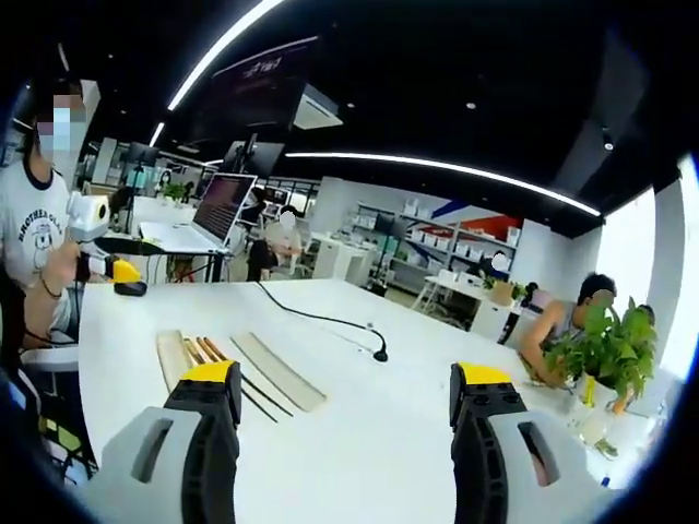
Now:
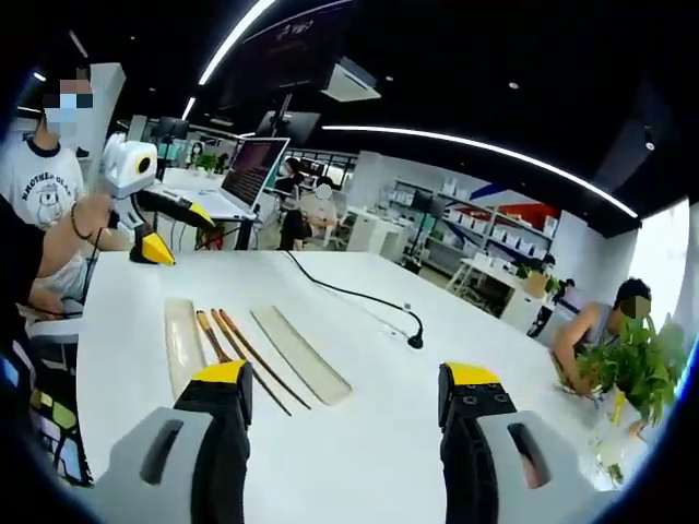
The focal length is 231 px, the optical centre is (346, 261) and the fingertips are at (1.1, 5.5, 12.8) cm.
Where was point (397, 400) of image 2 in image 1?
[367, 405]
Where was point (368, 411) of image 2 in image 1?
[343, 415]
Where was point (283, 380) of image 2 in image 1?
[266, 393]
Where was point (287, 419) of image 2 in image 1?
[272, 425]
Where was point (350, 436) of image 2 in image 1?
[328, 436]
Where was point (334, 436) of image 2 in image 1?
[315, 436]
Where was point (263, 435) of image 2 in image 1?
[254, 438]
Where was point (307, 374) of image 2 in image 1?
[286, 388]
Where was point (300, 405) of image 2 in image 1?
[283, 413]
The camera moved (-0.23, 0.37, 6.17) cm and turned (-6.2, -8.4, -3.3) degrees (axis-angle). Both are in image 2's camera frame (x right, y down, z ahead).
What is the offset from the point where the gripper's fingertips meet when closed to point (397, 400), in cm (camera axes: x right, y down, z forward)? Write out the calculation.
In image 1: (367, 405)
Lens distortion: too large to triangulate
Estimated depth ≈ 30.1 cm
Right of the camera ≈ 7.7 cm
Down from the camera ≈ 21.1 cm
Offset = (right, down, depth) − fingertips = (7.7, 21.1, 30.1) − (1.1, 5.5, 12.8) = (6.6, 15.6, 17.3) cm
Between the fingers? no
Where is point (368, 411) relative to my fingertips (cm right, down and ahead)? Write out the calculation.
In image 1: (343, 415)
Lens distortion: too large to triangulate
Estimated depth ≈ 27.0 cm
Right of the camera ≈ 3.0 cm
Down from the camera ≈ 20.7 cm
Offset = (right, down, depth) − fingertips = (3.0, 20.7, 27.0) − (1.1, 5.5, 12.8) = (1.9, 15.2, 14.2) cm
Between the fingers? no
